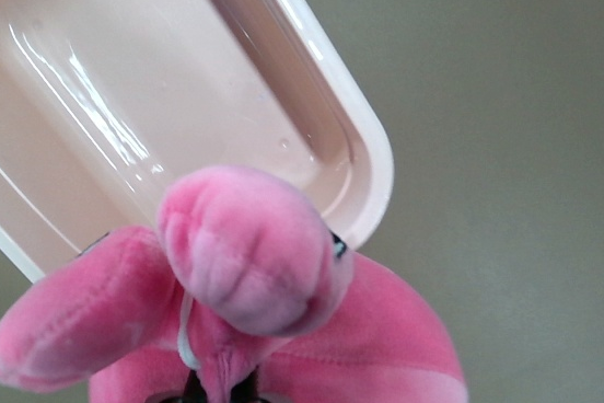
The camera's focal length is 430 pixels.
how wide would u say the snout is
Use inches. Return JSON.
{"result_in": 2.5}
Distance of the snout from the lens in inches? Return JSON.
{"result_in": 4.7}
